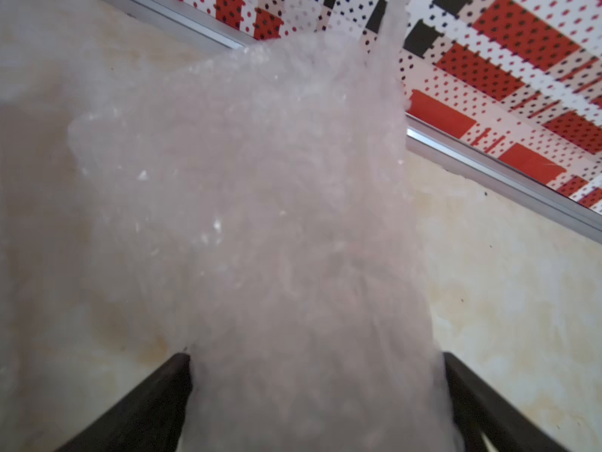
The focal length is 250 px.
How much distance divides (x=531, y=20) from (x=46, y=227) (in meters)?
0.289

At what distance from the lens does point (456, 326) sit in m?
0.175

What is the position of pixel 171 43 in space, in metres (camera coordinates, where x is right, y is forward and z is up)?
(-0.081, 0.160, 0.107)

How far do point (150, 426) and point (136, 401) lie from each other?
0.45 inches

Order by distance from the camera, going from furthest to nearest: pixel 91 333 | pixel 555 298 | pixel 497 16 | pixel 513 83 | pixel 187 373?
pixel 555 298
pixel 513 83
pixel 497 16
pixel 91 333
pixel 187 373

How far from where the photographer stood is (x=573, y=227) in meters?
0.237

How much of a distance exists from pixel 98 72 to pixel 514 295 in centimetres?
31.6

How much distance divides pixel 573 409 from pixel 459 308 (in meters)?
0.125

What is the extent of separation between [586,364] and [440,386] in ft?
0.737

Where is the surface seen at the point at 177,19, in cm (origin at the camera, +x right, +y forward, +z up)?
(-8.0, 16.6, 12.6)

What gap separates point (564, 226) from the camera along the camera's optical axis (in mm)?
234

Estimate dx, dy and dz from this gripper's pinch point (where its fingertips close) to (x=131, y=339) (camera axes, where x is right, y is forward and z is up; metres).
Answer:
(-0.085, 0.029, -0.001)

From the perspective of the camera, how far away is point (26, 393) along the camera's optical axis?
0.111 metres

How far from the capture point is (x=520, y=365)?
7.20 inches

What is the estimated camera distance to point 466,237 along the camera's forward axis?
0.194 m

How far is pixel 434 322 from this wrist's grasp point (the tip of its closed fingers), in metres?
0.116

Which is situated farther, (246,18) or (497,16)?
(246,18)

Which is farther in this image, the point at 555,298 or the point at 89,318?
the point at 555,298

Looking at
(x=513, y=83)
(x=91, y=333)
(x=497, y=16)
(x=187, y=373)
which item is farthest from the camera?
(x=513, y=83)

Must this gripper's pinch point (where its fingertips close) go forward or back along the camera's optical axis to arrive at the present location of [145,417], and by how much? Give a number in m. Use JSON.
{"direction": "back", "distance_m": 0.021}

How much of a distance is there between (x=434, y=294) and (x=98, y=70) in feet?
0.801

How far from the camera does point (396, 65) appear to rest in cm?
19.1

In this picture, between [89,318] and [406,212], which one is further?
[406,212]

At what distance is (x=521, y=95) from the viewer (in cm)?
19.2

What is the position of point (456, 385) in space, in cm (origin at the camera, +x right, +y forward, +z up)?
(4.9, 7.8, -4.7)

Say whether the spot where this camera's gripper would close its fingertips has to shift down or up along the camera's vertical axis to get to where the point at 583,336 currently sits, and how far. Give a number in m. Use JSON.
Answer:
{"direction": "down", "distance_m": 0.039}

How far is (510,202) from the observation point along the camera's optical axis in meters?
0.216
